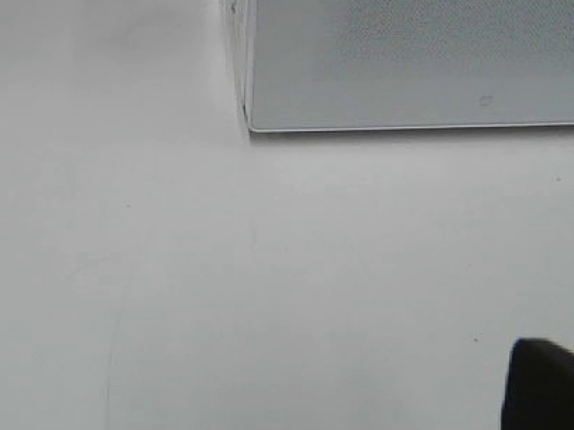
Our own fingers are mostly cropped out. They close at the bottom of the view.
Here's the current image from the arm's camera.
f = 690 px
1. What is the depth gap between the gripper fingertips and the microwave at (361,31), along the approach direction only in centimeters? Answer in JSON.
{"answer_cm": 39.7}
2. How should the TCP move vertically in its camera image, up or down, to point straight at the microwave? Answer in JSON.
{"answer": "up"}
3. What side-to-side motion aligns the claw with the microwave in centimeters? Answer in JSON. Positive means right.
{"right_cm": 9.5}
